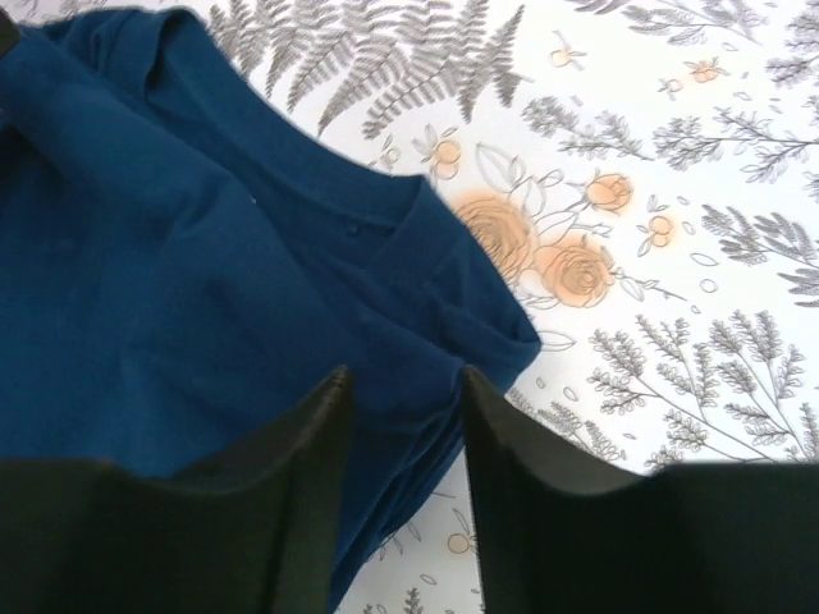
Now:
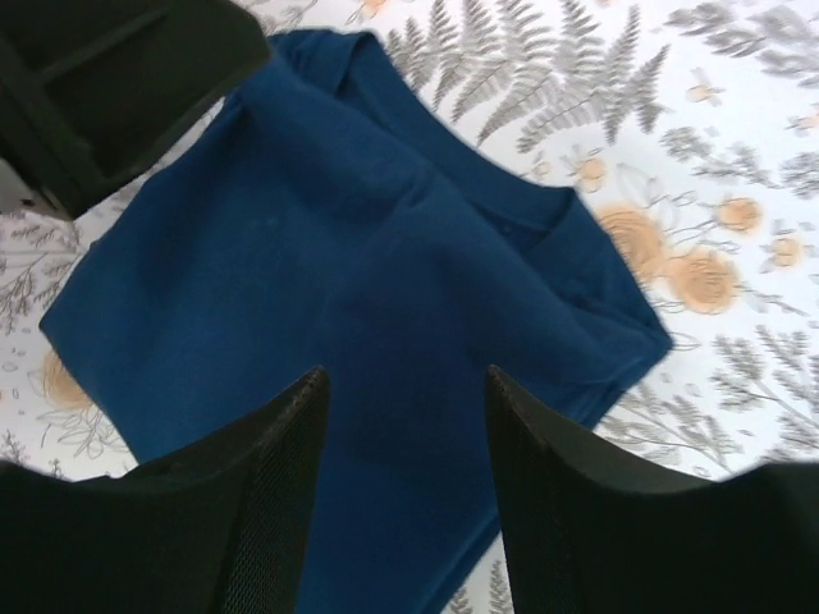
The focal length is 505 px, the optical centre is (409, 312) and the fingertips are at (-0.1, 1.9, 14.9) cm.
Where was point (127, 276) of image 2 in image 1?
out of view
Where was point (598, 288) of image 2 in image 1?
[455, 290]
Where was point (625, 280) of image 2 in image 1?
[488, 277]
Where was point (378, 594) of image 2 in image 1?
out of view
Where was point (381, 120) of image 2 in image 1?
[202, 114]
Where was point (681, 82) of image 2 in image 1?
[540, 46]
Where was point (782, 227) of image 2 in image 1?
[657, 203]
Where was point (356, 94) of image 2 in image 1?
[174, 83]
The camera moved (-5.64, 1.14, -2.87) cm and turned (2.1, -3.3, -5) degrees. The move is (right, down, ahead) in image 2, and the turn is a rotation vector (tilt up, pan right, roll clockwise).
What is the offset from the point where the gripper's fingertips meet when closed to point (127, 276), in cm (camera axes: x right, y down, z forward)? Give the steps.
Match in image 1: out of view, so can't triangulate
Estimated depth ≈ 22.9 cm
Right of the camera ≈ -13.0 cm
Down from the camera ≈ -1.6 cm
From the fingertips = (right, down, depth) - fingertips = (-13.0, -1.6, 22.9) - (-0.1, 1.9, 14.9) = (-12.9, -3.5, 8.0) cm
Is that point where the fingertips would close? no
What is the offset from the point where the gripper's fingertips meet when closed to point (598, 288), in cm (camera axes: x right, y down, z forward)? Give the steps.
Match in image 1: (455, 290)
Lens distortion: small
Corrected for the turn = (455, 290) rotated by (-2.1, 3.3, 5) degrees = (485, 314)
Disparity in x = 485 - 598 = -113 px
Pixels from centre = 485 - 409 = 76 px
Depth = (focal length · move right - pixels from centre · move ahead) / disparity = (505 · (-5.64) - 76 · (-2.87)) / (-113) = (-2848.2 - (-218.12)) / (-113) = -2630.08 / (-113) = 23.3 cm
Right of the camera = (x - centre x) · depth / focal length = (598 - 409) · 23.3 / 505 = 8.7 cm
Down from the camera = (y - centre y) · depth / focal length = (288 - 312) · 23.3 / 505 = -1.1 cm
From the fingertips = (right, down, depth) - fingertips = (8.7, -1.1, 23.3) - (-0.1, 1.9, 14.9) = (8.8, -3.0, 8.4) cm
Is that point where the fingertips would close? no
